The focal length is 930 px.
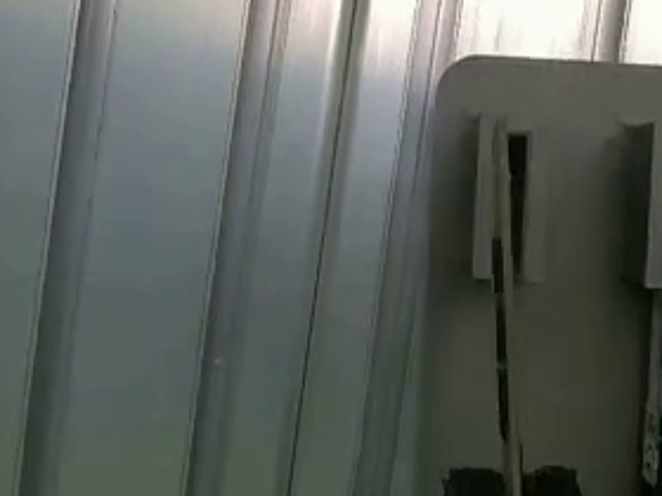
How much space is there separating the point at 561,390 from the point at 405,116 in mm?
74

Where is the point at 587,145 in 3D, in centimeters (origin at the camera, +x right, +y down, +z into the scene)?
(5.9, -2.4, 20.9)

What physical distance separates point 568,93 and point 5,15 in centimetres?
13.3

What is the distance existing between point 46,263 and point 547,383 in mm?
121

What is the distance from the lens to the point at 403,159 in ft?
0.72

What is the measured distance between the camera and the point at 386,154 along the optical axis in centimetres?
22.0

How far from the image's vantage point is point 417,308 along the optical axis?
22.1 cm

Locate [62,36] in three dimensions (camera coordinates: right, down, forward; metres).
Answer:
(-0.062, -0.050, 0.226)

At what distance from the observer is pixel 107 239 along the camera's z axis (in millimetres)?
227

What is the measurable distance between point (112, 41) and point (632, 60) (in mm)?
123

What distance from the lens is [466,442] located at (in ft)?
0.71

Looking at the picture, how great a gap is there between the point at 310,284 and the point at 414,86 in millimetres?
53

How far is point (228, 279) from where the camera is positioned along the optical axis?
0.739ft

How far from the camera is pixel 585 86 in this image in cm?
20.9

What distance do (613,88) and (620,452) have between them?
0.277 feet

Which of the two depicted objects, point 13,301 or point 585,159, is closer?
point 585,159

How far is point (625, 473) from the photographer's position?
21.1 cm

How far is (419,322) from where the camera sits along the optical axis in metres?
0.22

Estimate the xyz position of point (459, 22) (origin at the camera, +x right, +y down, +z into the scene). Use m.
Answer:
(0.031, -0.053, 0.216)
